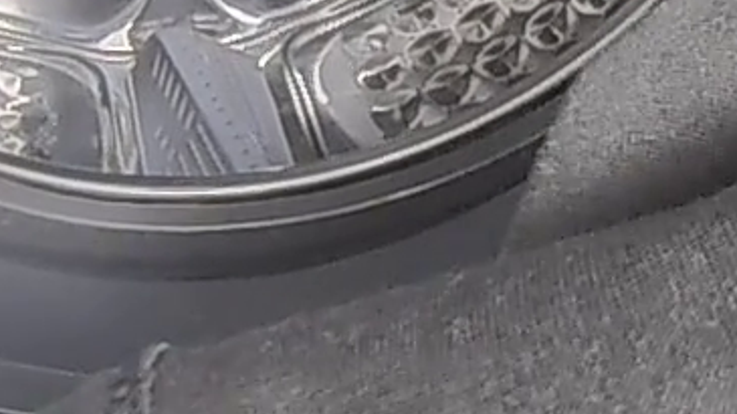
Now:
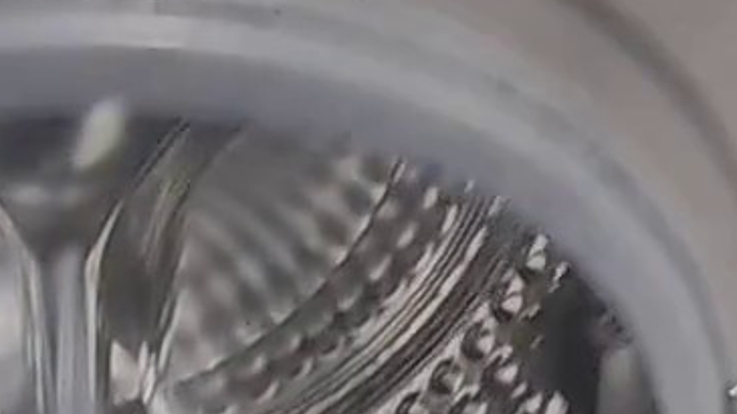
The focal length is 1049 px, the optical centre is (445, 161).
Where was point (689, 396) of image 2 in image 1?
out of view
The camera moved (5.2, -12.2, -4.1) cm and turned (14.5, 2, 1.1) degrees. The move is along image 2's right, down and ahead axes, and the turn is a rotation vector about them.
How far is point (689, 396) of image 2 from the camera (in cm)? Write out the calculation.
Same point in image 1: out of view, so can't triangulate
Depth ≈ 24.1 cm
